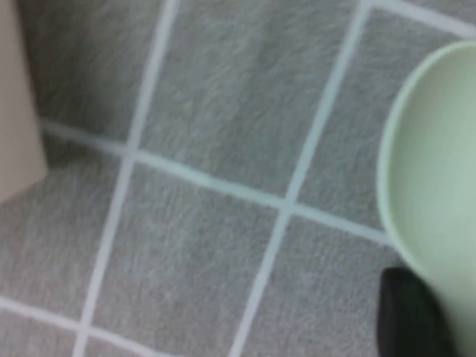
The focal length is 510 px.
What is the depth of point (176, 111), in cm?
11.1
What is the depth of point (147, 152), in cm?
11.4
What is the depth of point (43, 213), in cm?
12.1
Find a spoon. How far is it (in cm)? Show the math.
Location: (462, 184)
Opposite edges: (455, 43), (455, 338)
Size in pixels = 338 − 43 = 295 px
Physical size ≈ 6.0 cm
Distance = focal length × physical size / size in pixels = 510 × 6.0 / 295 = 10.4 cm
